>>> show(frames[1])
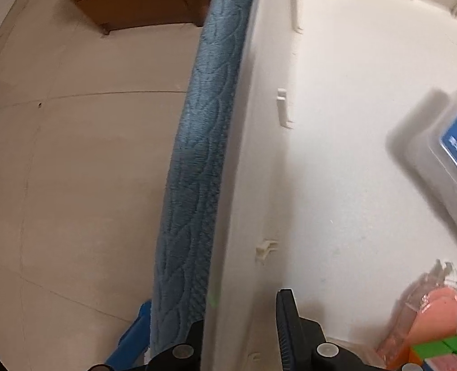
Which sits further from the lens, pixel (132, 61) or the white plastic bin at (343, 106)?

pixel (132, 61)

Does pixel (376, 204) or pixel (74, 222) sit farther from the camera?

pixel (74, 222)

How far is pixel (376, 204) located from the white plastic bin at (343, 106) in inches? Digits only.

2.2

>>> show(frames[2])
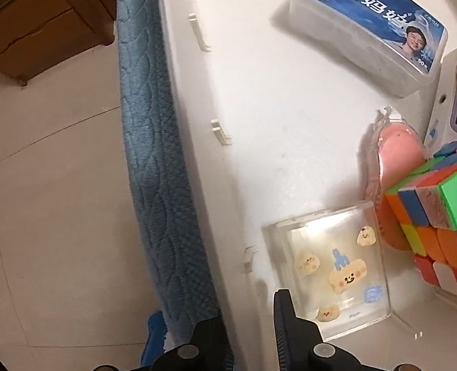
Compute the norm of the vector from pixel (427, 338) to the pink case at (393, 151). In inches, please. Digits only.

4.8

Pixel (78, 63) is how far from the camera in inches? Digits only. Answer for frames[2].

37.3

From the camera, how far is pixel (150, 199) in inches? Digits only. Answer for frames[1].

37.1

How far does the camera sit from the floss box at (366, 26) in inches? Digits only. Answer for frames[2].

5.2

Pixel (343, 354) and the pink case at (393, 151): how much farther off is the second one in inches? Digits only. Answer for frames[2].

3.3

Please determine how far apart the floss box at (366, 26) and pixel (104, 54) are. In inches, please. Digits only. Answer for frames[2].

43.3

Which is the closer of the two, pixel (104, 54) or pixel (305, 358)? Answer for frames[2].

pixel (305, 358)

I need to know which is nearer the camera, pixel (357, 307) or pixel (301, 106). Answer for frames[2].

pixel (357, 307)

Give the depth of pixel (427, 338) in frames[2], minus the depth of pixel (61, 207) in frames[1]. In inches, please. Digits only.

-34.6

